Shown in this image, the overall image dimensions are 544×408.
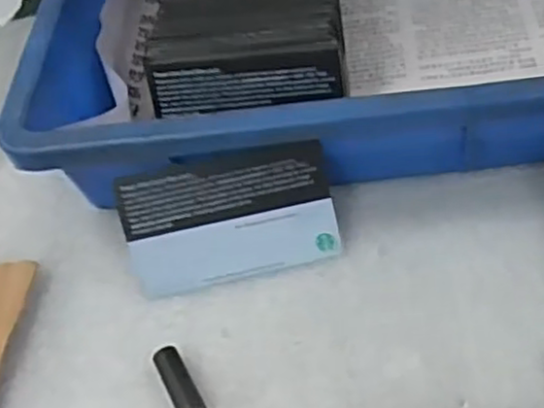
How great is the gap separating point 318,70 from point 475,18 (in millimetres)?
112

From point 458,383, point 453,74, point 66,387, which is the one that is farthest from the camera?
point 453,74

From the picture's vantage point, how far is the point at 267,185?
296mm

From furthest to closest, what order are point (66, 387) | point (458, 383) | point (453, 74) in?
1. point (453, 74)
2. point (66, 387)
3. point (458, 383)

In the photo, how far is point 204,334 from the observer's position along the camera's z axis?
0.976 feet

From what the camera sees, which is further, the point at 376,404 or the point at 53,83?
the point at 53,83

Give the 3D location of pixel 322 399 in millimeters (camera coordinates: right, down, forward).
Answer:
(20, 75, 274)

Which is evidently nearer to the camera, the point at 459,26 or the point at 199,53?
the point at 199,53

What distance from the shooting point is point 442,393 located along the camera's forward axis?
0.863 feet

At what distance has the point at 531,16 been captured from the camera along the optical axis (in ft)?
1.167

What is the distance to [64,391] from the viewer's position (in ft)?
0.964

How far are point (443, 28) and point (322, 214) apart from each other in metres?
0.138

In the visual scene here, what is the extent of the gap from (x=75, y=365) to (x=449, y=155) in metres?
0.179

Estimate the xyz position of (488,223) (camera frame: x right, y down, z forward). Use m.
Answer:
(0.095, 0.009, 0.298)

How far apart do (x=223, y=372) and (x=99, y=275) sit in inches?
2.89

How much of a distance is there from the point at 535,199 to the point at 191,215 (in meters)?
0.150

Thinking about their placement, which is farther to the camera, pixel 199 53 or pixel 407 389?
pixel 199 53

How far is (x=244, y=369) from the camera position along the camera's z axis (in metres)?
0.286

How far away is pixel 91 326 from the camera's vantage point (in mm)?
308

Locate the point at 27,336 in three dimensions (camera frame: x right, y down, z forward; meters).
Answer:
(-0.097, 0.053, 0.310)

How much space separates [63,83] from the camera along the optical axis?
32.2 centimetres

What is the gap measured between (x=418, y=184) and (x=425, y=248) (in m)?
0.034

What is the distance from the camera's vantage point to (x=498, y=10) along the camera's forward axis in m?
0.365
